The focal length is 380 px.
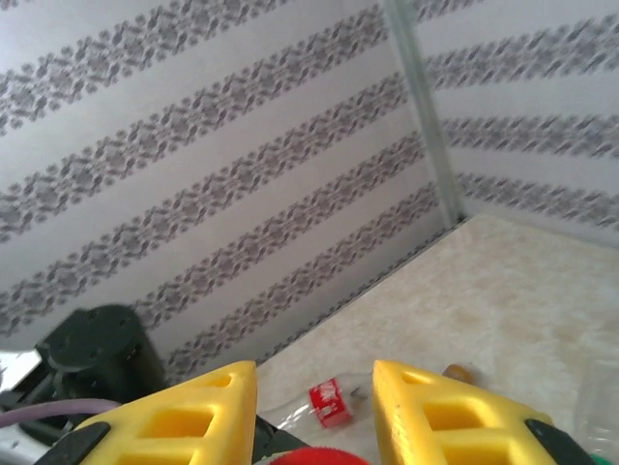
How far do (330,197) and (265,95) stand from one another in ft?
0.80

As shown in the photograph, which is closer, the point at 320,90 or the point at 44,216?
the point at 44,216

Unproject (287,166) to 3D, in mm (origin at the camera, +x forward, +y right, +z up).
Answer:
(755, -44, 139)

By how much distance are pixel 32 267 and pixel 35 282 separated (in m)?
0.03

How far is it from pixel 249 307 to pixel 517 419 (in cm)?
76.3

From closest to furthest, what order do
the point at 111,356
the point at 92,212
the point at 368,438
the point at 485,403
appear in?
the point at 485,403 → the point at 111,356 → the point at 368,438 → the point at 92,212

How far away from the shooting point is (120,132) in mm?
618

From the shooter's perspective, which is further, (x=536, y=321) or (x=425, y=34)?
(x=425, y=34)

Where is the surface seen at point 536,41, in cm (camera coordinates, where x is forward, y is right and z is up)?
(57.4, 34.6, 29.8)

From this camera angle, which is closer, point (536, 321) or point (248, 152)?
point (536, 321)

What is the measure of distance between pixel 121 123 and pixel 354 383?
56.7cm

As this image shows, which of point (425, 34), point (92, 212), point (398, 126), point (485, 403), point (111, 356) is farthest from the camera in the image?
point (398, 126)

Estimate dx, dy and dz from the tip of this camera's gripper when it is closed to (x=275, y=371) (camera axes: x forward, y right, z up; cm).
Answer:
(64.7, -6.8, -22.7)

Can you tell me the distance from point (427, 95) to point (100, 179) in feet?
2.18

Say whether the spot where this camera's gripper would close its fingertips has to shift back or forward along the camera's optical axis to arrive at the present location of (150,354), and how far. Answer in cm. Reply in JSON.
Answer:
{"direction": "forward", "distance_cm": 16.7}

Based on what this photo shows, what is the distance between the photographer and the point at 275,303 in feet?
2.71

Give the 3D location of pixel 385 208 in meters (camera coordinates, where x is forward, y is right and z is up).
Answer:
(0.883, 0.175, 0.064)

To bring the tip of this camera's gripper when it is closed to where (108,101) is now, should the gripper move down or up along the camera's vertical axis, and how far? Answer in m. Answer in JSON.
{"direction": "up", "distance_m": 0.250}

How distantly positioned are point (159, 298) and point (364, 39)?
64.3 centimetres

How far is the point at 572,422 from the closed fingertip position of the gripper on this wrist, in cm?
51.4

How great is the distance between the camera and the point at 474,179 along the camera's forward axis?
852mm

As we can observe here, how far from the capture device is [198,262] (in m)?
0.73

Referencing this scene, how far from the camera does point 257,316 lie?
81.4 centimetres

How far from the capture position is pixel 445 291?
2.403 feet

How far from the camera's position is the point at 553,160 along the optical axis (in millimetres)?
660

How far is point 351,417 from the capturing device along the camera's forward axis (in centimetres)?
57.8

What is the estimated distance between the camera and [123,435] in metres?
0.06
